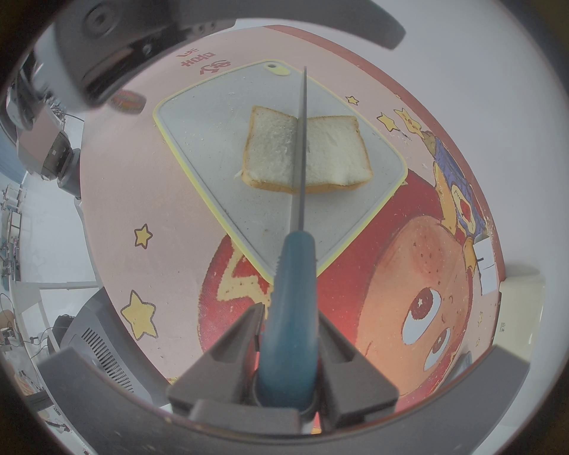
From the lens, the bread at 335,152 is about 12.0 cm away.
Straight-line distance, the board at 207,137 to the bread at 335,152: 11.9 cm.
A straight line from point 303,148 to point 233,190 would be 6.5 cm long.
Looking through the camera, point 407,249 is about 12.8 cm away.
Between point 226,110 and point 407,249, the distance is 23.7 cm.
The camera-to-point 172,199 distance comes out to 11.1 cm.
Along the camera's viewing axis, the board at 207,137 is 12.4 cm out.
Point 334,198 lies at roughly 12.5 cm from the camera.
